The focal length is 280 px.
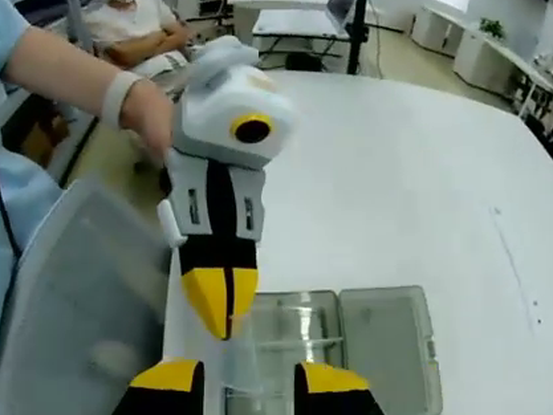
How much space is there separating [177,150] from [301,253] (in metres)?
0.227

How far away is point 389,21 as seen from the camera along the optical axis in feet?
12.051

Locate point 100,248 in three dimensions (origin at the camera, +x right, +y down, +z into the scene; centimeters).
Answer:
(-20.0, 4.3, 27.1)

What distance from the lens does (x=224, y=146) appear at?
18.3cm

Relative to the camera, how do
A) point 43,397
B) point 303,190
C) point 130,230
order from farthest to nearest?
point 303,190, point 130,230, point 43,397

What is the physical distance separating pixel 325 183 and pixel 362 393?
1.252ft

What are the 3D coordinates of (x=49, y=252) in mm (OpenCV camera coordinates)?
(-215, 37, 200)

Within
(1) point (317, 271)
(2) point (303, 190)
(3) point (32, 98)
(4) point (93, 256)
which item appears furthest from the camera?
(3) point (32, 98)

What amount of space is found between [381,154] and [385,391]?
0.401 metres

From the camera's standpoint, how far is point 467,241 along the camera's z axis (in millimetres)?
384

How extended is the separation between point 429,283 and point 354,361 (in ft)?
0.548

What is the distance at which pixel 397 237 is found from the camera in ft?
1.252

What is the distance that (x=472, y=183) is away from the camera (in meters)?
0.475

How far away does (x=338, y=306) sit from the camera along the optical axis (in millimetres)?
274

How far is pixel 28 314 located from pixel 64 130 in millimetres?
1967

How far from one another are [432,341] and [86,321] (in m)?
0.392

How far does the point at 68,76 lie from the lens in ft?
0.722

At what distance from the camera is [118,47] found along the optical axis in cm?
99.0

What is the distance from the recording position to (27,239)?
188 mm

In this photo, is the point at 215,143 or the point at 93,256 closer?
the point at 215,143

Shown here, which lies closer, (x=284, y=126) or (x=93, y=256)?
(x=284, y=126)

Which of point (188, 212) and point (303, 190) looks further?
point (303, 190)

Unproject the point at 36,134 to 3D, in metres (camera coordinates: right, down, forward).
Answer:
(-1.406, -0.494, 1.182)
